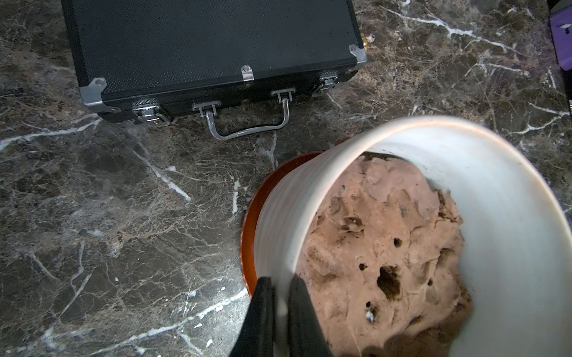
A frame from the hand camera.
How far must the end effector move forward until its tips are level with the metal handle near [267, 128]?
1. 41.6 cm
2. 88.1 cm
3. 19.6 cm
3
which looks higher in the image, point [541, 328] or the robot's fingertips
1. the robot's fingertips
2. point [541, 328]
1
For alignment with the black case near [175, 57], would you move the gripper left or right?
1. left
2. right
1
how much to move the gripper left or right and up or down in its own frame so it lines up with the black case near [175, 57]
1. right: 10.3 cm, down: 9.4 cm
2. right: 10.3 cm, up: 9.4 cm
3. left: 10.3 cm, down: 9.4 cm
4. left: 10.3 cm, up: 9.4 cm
4
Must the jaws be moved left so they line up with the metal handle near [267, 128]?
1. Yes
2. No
1
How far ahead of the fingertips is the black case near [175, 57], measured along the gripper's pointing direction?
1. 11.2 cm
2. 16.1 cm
2
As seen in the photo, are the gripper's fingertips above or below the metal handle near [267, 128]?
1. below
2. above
1
